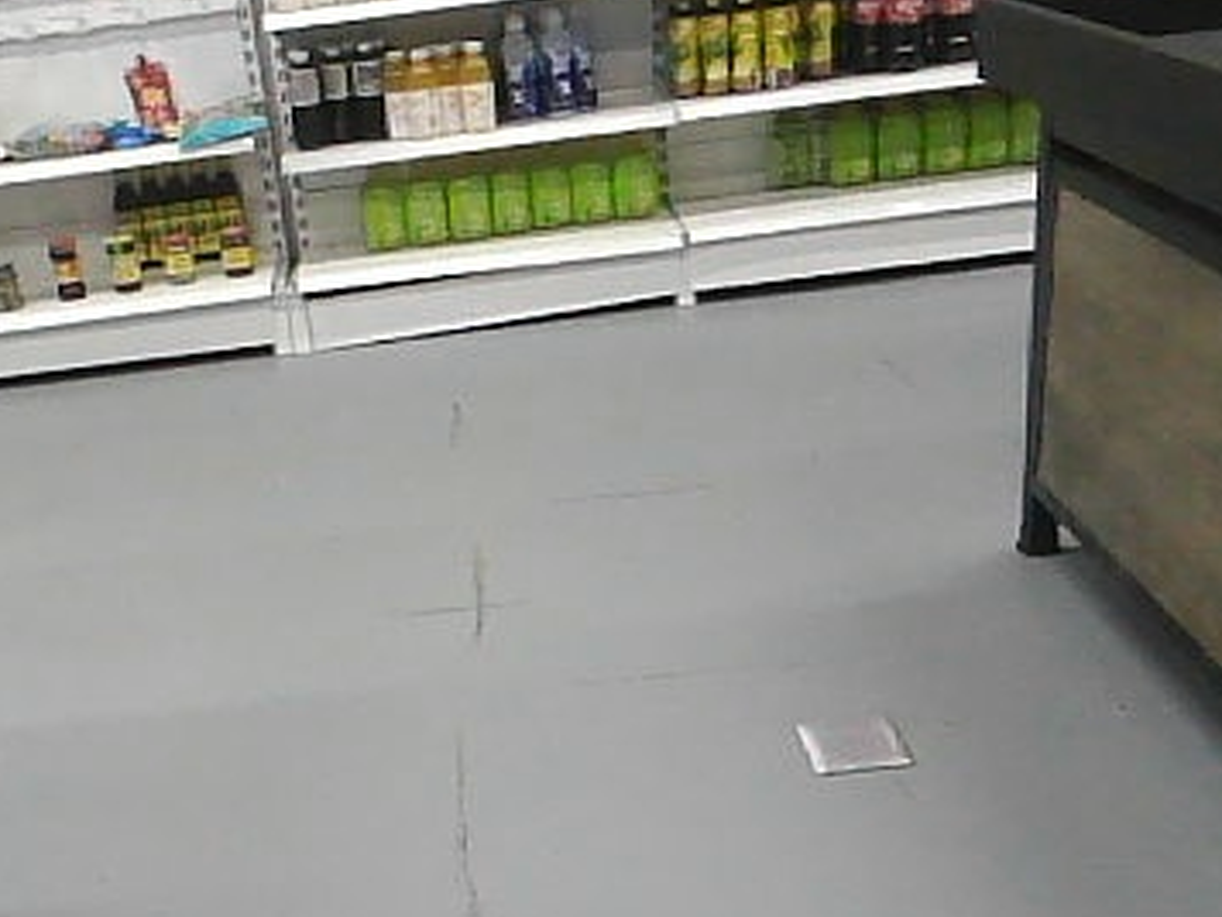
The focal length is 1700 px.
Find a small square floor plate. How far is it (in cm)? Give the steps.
Position in the image: (859, 743)
Endpoints: (806, 750), (901, 740)
Size in the image = √((901 - 806)² + (750 - 740)²) = 96 px
Actual size ≈ 11.3 cm
Distance = focal length × actual size / size in the image = 1700 × 11.3 / 96 = 200.1 cm
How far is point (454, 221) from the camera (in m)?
4.01
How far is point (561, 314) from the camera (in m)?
3.91
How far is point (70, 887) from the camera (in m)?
1.95
